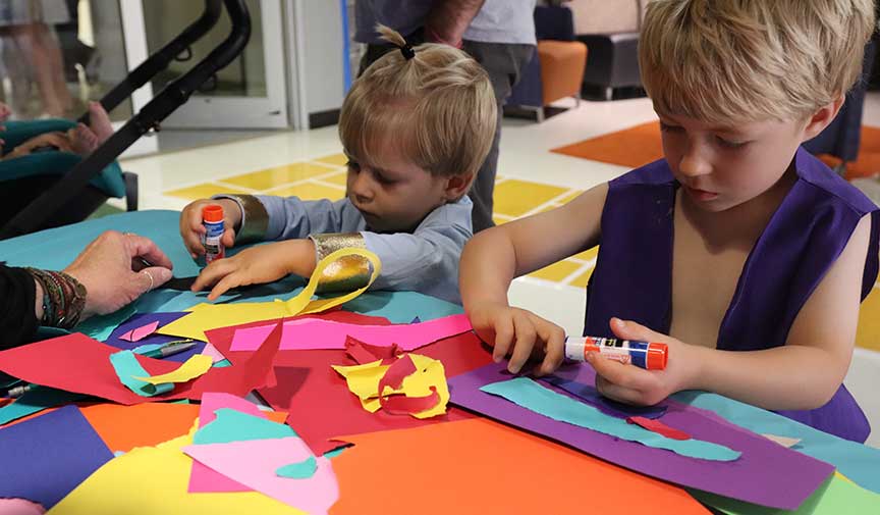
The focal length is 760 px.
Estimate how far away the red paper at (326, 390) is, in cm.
66.1
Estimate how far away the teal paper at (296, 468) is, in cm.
53.4
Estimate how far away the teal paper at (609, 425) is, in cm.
62.3
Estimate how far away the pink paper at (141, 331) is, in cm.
78.7
